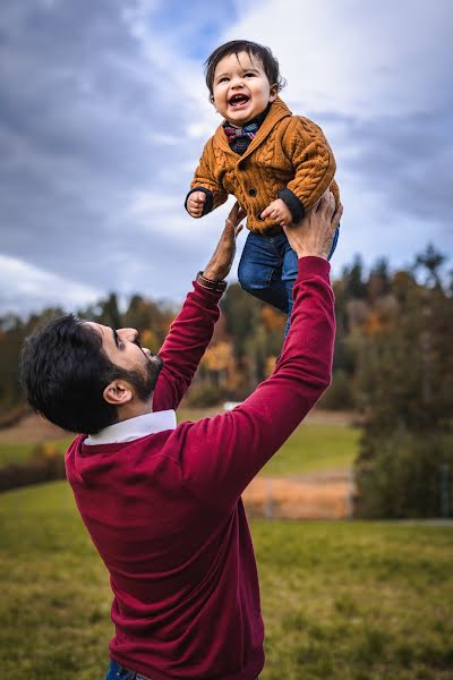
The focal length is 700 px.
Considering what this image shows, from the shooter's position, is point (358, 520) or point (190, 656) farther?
point (358, 520)

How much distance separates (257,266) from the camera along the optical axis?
9.08ft

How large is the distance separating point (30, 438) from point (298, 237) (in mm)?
45341

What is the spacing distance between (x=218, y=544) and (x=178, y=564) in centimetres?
15

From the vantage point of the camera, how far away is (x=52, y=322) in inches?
97.0

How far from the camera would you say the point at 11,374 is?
123 ft

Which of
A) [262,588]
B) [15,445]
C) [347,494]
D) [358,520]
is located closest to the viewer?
[262,588]

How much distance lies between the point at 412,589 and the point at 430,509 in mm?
16817

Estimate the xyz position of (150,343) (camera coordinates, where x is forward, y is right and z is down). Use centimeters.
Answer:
(3048, -332, 17)

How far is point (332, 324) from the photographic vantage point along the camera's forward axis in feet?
7.54

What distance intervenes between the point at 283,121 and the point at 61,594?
8.12 metres

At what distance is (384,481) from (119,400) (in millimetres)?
24367

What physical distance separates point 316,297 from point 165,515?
865 millimetres

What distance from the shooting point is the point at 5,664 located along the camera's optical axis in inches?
247

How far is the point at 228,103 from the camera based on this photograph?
257 cm

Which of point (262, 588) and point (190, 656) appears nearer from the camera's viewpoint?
point (190, 656)

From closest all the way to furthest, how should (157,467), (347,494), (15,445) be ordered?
(157,467)
(347,494)
(15,445)

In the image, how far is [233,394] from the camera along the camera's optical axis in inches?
1813

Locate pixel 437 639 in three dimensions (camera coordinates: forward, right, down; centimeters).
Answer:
(705, 212, 301)

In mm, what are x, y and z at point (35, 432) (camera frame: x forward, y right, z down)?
(45875, -12477, 6035)

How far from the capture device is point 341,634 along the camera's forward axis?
7.31 meters

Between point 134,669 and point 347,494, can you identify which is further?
point 347,494

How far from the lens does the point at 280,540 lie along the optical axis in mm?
14359
